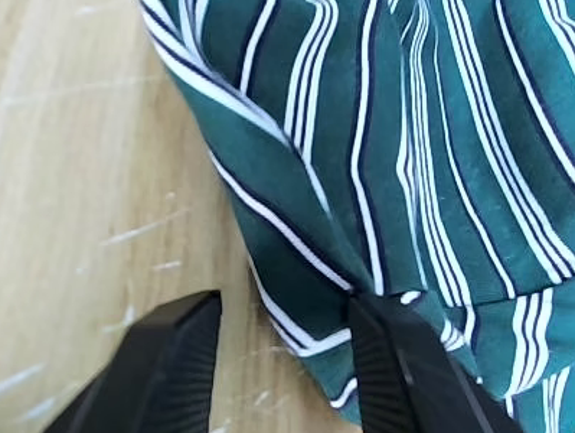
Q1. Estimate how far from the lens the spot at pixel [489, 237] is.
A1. 16.7 cm

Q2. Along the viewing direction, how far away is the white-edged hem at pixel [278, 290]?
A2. 11.0 cm

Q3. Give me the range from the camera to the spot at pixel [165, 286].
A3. 10.3 cm

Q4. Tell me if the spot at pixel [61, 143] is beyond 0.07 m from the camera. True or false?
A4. True

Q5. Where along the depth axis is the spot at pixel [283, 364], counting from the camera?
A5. 11.7 cm

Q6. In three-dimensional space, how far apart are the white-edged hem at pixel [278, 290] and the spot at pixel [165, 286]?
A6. 2.9 cm

